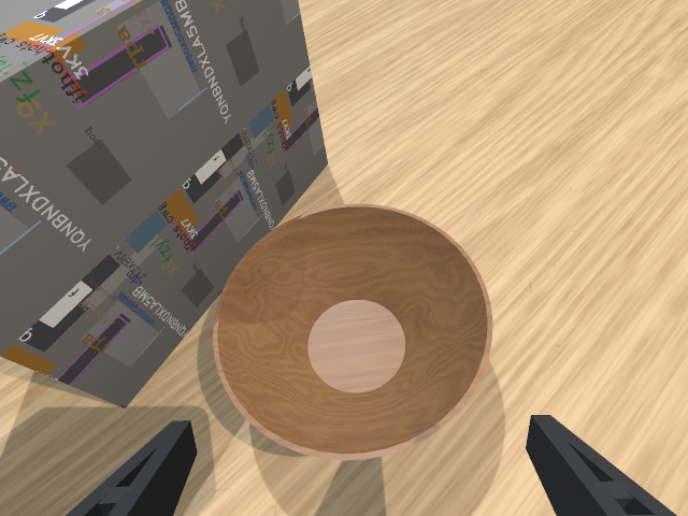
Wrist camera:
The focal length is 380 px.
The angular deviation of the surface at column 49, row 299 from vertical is 0°.
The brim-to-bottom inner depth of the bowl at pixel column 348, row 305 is 1.3 inches.
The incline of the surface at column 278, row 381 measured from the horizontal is 52°.
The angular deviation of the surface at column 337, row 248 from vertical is 38°.
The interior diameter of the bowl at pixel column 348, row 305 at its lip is 3.5 inches.
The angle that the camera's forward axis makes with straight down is 35°.
